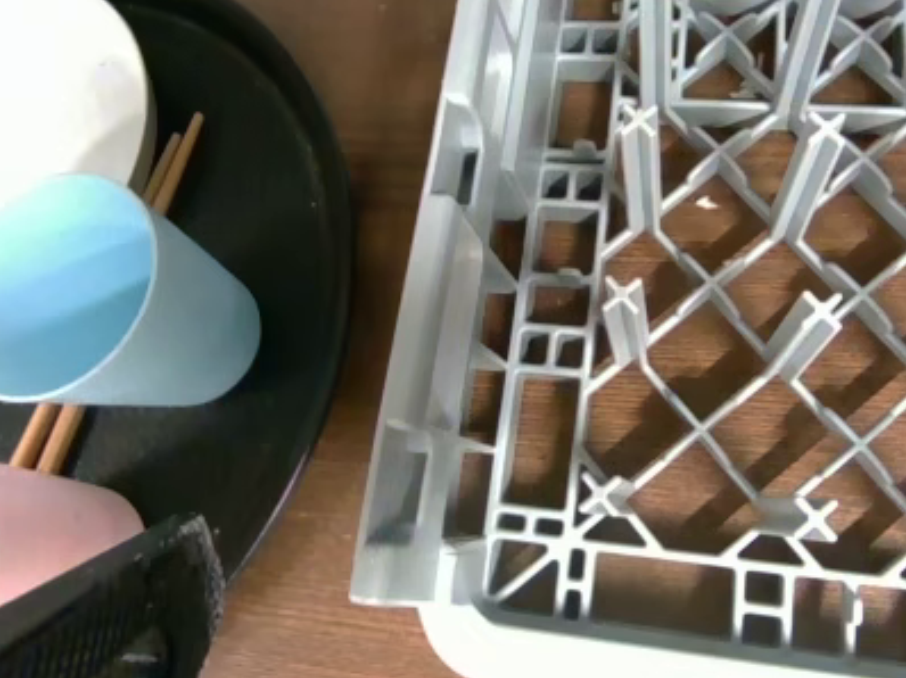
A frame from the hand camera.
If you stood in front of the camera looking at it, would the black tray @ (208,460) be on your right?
yes
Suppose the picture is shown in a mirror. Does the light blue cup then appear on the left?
no
